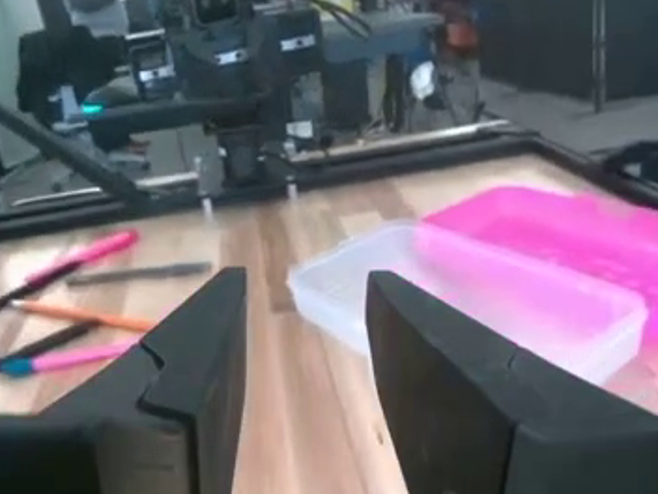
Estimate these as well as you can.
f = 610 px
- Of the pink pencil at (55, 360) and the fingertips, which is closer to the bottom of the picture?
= the pink pencil at (55, 360)
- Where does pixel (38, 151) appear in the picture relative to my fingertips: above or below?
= above
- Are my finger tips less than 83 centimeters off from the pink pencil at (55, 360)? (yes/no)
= yes
